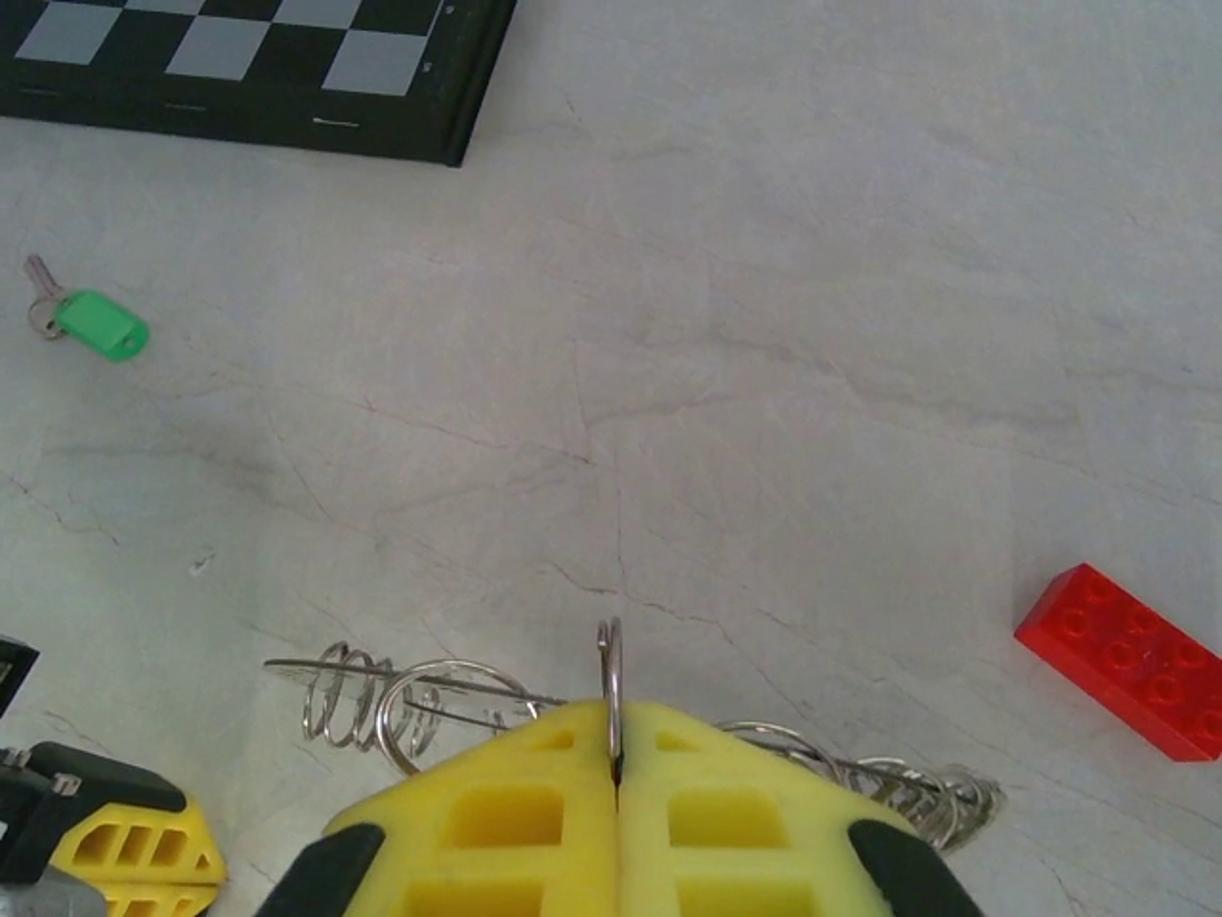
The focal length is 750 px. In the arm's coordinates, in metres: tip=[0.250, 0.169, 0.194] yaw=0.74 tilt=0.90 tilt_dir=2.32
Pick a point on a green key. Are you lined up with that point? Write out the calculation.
Green key: at (96, 321)
Where the gripper would land if it went straight down: (619, 790)
Error right in the image ~ -0.235 m
Error up in the image ~ 0.196 m
Image right, in the arm's axes = (cos(yaw), sin(yaw)) = (cos(0.74), sin(0.74)) = (0.738, 0.674)
Image up, in the arm's axes = (-sin(yaw), cos(yaw)) = (-0.674, 0.738)
Move = error right * image right + error up * image up = -0.235 * (0.738, 0.674) + 0.196 * (-0.674, 0.738) = (-0.306, -0.014) m
New position = tip + move = (0.250, 0.169) + (-0.306, -0.014) = (-0.056, 0.155) m
Length of the move = sqrt((-0.306)**2 + (-0.014)**2) = 0.306 m
Lined up (within 0.02 m)? 0.306 >= 0.02, so no
